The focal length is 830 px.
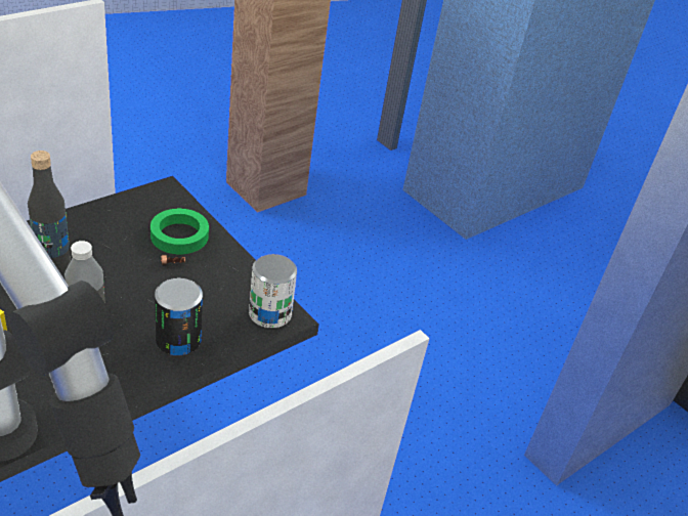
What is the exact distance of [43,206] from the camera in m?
1.35

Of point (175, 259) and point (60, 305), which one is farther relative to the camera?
point (175, 259)

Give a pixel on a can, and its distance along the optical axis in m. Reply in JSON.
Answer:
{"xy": [272, 291], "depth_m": 1.357}

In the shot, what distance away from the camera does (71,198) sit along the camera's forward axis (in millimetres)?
1974

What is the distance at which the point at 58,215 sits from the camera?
4.517 ft

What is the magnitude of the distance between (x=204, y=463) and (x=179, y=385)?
284mm

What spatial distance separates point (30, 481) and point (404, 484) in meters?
0.96

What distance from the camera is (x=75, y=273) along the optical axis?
1.26 metres

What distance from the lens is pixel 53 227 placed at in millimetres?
1383

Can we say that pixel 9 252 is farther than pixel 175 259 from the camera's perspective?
No

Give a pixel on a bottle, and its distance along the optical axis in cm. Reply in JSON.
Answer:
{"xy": [48, 212], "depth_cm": 136.0}

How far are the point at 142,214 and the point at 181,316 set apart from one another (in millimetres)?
396

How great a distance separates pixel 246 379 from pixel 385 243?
2.714 feet

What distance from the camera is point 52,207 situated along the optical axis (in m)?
1.36

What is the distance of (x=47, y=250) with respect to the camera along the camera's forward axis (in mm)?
1408

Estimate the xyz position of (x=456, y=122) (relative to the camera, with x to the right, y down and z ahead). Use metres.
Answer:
(0.388, -0.471, 2.908)

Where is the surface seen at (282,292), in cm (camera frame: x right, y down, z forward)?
(-10.2, 5.6, 136.3)

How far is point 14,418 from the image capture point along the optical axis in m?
1.14
